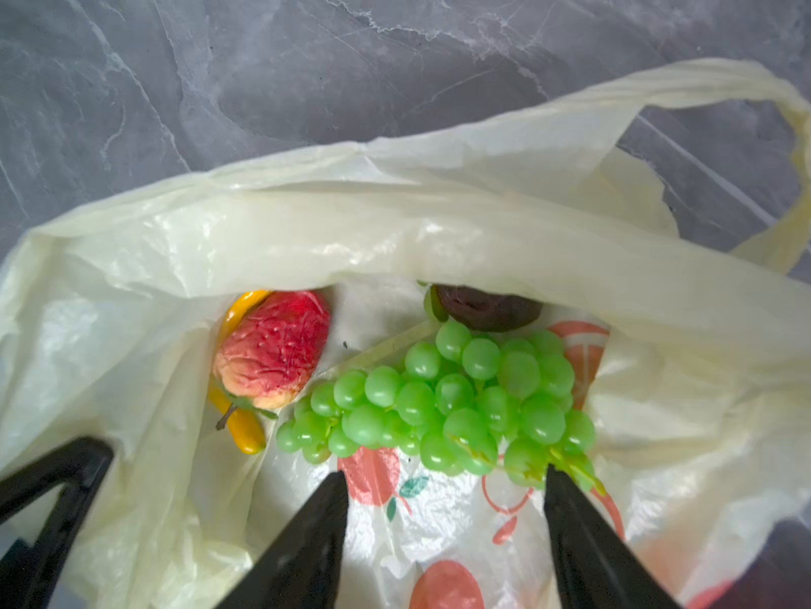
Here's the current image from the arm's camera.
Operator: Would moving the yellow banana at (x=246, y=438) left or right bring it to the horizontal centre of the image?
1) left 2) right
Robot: 2
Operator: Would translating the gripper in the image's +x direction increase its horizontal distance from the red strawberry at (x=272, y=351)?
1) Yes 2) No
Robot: 1
